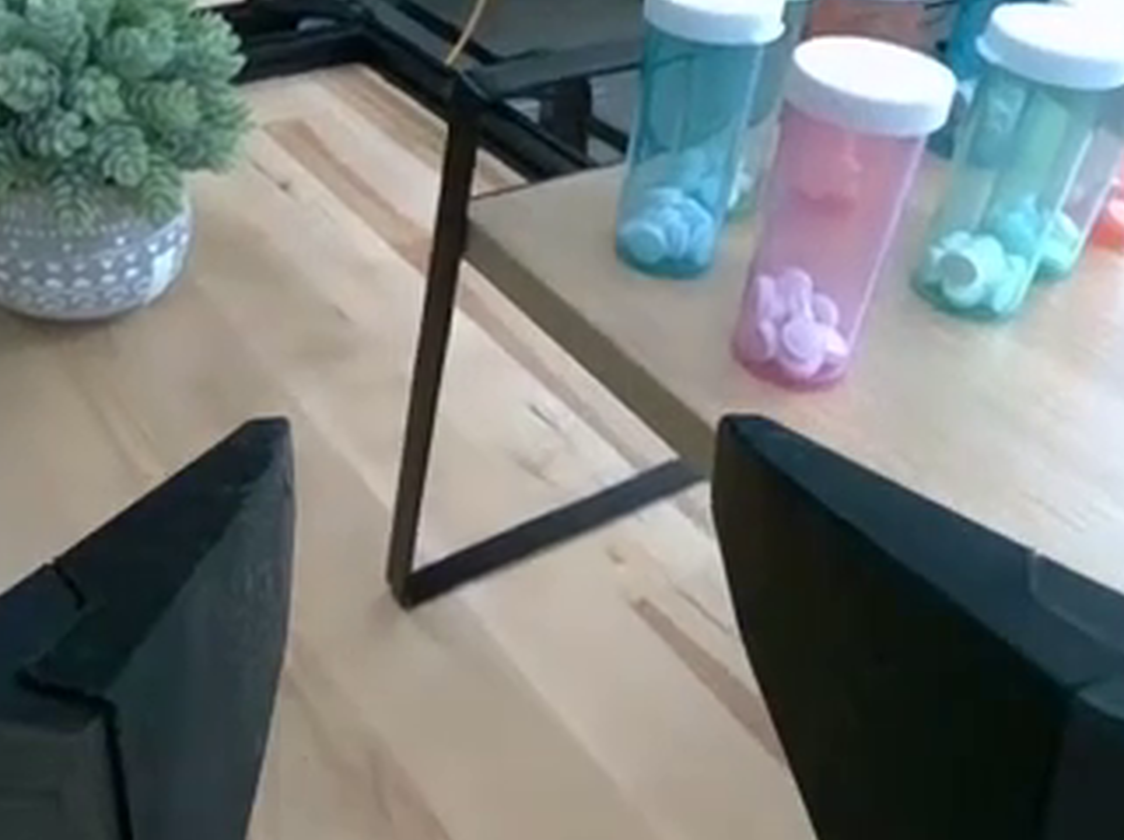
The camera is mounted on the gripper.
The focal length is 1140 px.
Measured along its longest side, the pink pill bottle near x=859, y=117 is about 0.065 m.
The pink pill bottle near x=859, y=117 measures 0.023 m across.
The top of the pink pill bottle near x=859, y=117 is 0.209 m above the tabletop.
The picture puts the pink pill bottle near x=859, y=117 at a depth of 0.180 m.
